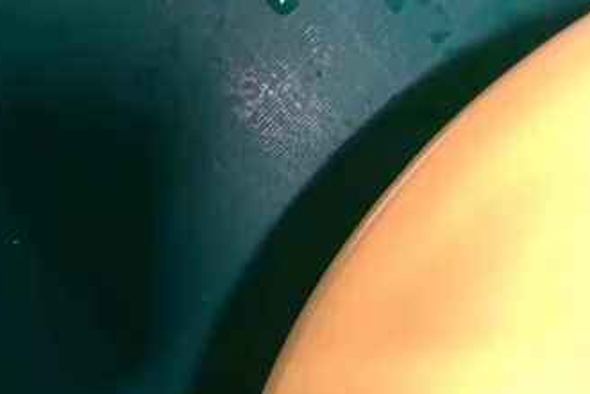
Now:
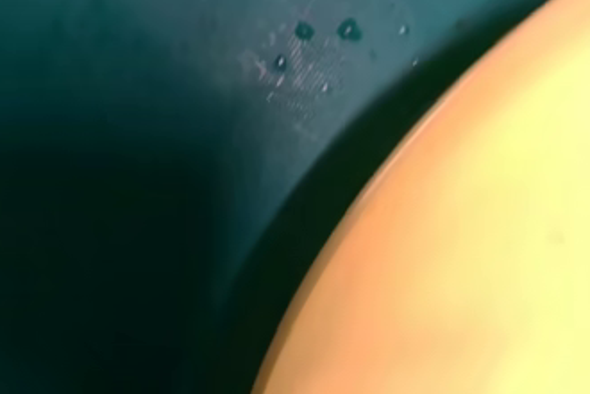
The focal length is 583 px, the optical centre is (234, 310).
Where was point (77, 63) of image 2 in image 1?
[185, 86]
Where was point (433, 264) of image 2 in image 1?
[462, 338]
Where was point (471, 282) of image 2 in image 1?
[490, 360]
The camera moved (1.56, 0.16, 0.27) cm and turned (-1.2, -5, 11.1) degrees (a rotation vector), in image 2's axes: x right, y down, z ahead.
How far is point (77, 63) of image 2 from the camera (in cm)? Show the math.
In image 1: (185, 86)
Lens distortion: small
Corrected for the turn = (185, 86) rotated by (1.2, 5, -11.1) degrees = (192, 82)
Shift in x = 192 - 77 = 115 px
Pixels from centre = 192 - 234 = -42 px
Depth = (focal length * move right - pixels from centre * move ahead) / shift = (583 * 1.56 - (-42) * 0.27) / 115 = (909.48 - (-11.34)) / 115 = 920.82 / 115 = 8.0 cm
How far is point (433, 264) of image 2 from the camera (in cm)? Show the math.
In image 1: (462, 338)
Lens distortion: small
Corrected for the turn = (462, 338) rotated by (1.2, 5, -11.1) degrees = (523, 276)
Shift in x = 523 - 433 = 90 px
Pixels from centre = 523 - 234 = 289 px
Depth = (focal length * move right - pixels from centre * move ahead) / shift = (583 * 1.56 - 289 * 0.27) / 90 = (909.48 - 78.03) / 90 = 831.45 / 90 = 9.2 cm
